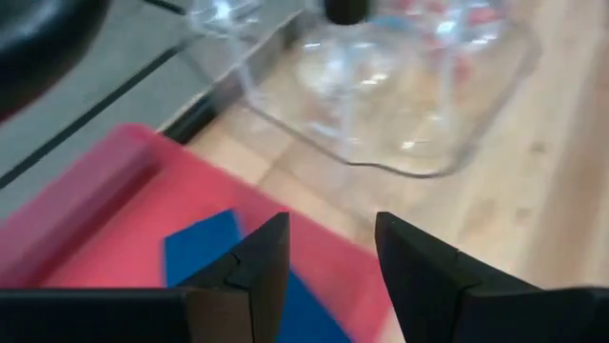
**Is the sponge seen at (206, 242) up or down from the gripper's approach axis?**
down

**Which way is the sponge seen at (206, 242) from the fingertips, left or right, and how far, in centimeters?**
9.2 centimeters left

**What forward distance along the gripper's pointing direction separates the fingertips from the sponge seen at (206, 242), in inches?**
approx. 4.7 inches

